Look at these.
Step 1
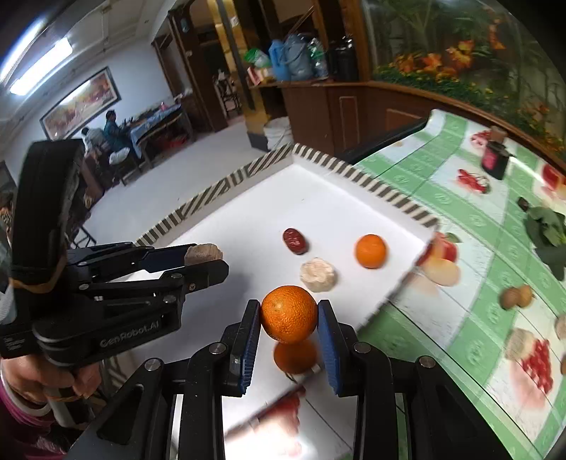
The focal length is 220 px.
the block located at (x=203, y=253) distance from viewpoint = 0.165 m
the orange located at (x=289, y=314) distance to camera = 0.106 m
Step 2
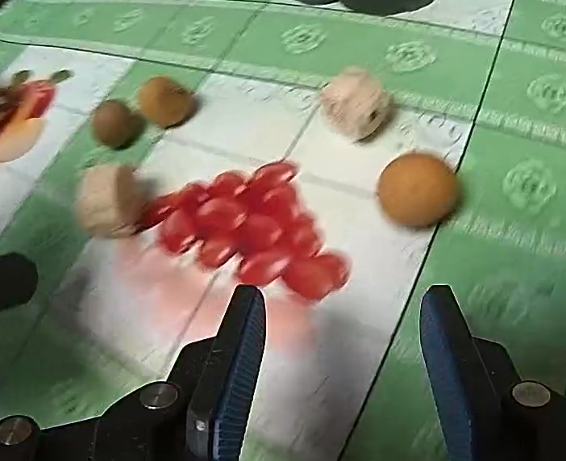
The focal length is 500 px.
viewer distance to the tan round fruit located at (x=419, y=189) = 0.154 m
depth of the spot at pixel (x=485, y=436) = 0.071 m
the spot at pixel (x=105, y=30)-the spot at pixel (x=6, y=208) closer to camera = the spot at pixel (x=6, y=208)
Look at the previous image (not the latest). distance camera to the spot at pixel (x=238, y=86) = 1.675 m
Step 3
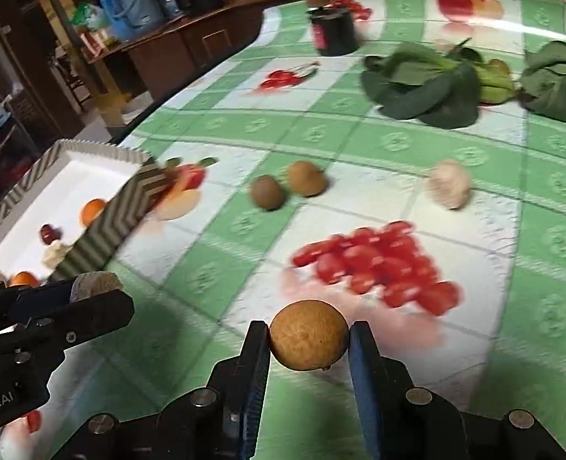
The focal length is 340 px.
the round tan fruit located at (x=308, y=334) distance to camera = 0.108 m
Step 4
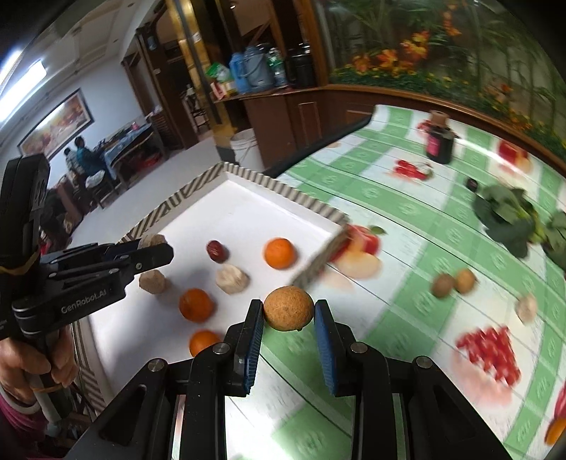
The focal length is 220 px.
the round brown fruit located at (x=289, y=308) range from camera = 0.109 m
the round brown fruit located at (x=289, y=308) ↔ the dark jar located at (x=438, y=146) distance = 0.375 m
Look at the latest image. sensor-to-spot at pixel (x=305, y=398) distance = 0.140 m
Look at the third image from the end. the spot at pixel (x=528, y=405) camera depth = 0.072 m
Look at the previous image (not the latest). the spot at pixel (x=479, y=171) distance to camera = 0.199 m
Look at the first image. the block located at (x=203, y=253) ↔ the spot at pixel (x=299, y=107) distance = 1.498 m
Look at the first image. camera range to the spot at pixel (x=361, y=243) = 0.185 m
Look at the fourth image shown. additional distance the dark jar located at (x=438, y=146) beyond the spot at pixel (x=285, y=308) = 0.163 m
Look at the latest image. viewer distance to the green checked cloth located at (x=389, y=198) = 0.258 m
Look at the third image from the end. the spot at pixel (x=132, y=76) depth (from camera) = 0.266 m
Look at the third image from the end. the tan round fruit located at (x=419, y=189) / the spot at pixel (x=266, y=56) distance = 0.128 m
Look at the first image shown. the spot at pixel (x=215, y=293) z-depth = 0.203 m
